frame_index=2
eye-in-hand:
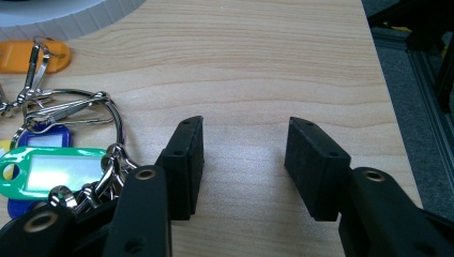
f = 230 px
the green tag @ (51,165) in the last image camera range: 9.7 centimetres
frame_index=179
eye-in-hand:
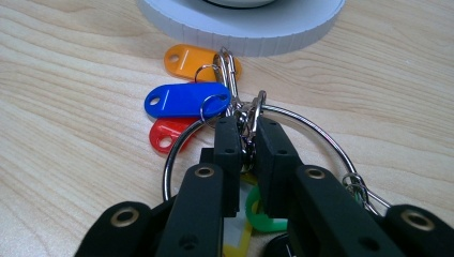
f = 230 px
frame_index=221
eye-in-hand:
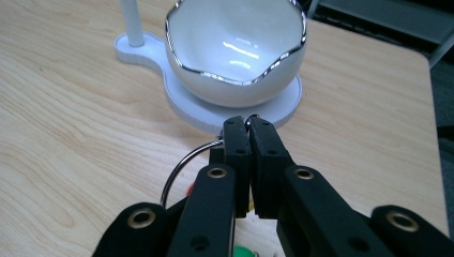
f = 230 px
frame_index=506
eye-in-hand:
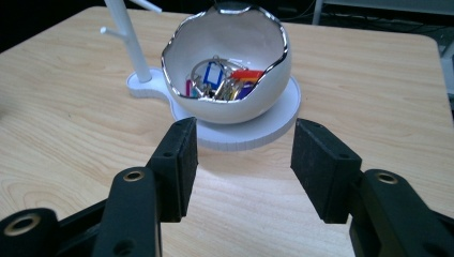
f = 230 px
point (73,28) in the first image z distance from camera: 14.7 centimetres
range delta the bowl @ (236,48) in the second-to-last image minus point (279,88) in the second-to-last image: 6.9 centimetres
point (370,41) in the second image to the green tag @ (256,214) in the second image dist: 15.9 centimetres
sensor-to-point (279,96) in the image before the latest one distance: 26.9 centimetres
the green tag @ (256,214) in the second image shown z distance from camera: 8.5 centimetres
